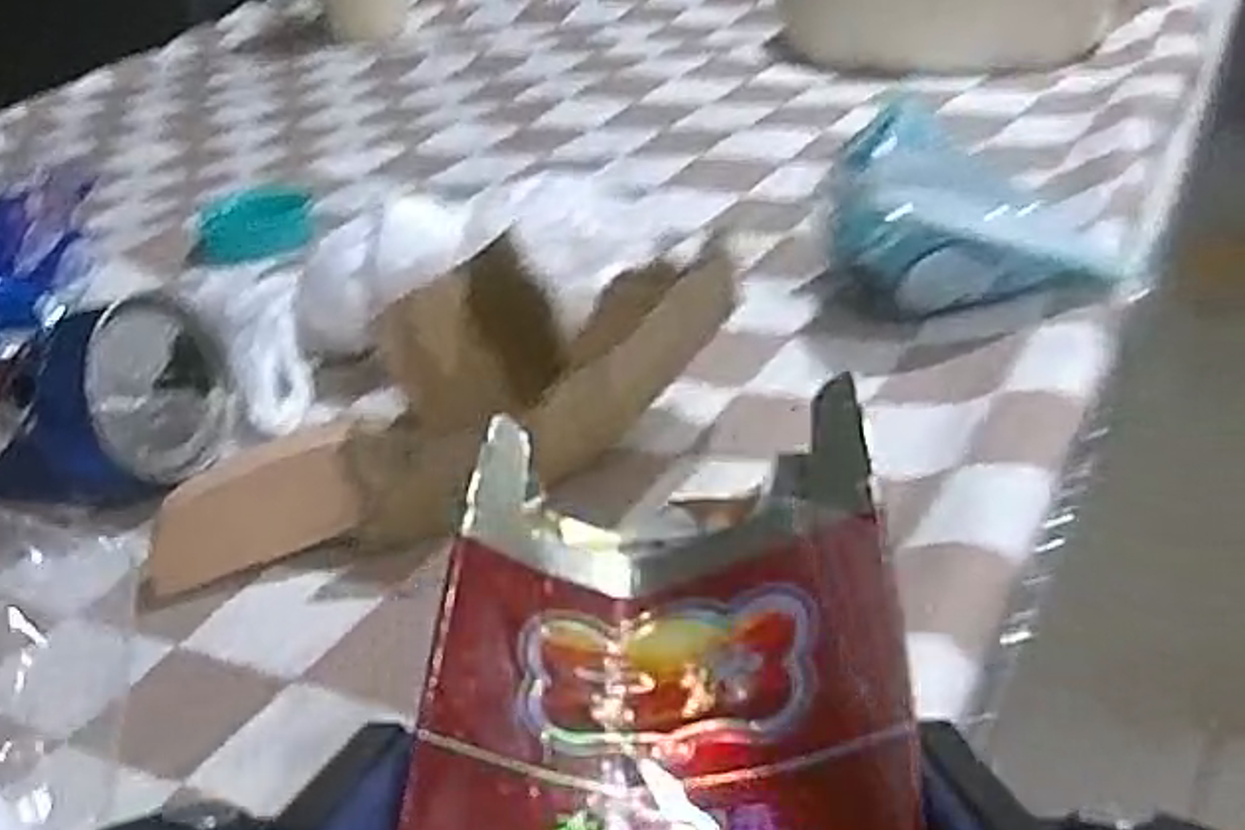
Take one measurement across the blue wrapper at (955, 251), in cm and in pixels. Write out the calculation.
Physical size ≈ 5.5 cm
Edge pixels: (904, 322), (1010, 176)
Apparent size = sqrt((1010 - 904)^2 + (322 - 176)^2) = 180 px
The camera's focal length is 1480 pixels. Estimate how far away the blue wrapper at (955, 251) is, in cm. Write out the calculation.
Depth = focal length * physical size / apparent size = 1480 * 5.5 / 180 = 45.2 cm
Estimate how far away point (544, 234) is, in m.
0.457
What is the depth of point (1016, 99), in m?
0.672
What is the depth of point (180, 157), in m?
0.748
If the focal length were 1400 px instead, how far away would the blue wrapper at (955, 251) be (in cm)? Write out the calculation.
Depth = focal length * physical size / apparent size = 1400 * 5.5 / 180 = 42.8 cm
